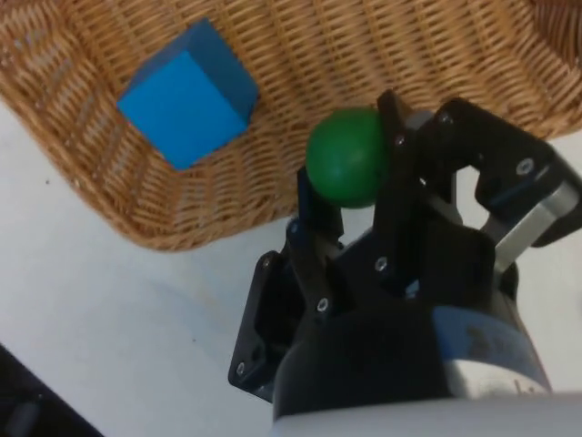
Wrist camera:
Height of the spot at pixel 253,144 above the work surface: 1.6 centimeters
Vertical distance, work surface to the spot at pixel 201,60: 6.0 centimeters
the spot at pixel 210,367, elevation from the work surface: 0.0 centimeters
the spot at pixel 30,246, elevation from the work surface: 0.0 centimeters
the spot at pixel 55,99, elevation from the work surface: 4.6 centimeters
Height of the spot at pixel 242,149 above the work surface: 1.5 centimeters
